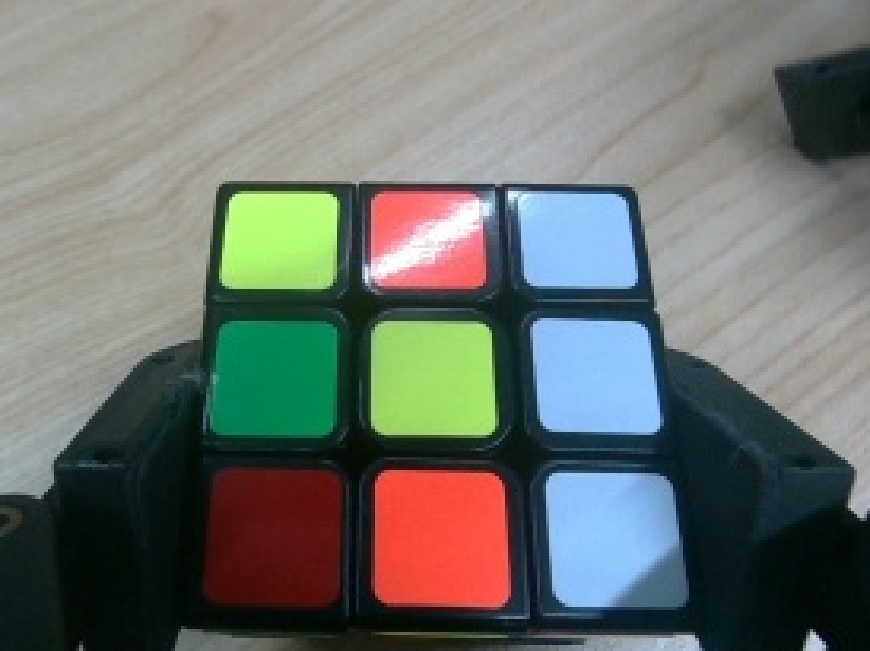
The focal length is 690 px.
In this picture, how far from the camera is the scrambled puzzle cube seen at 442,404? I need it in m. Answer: 0.09 m
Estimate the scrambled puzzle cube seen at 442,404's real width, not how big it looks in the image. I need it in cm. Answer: 6 cm
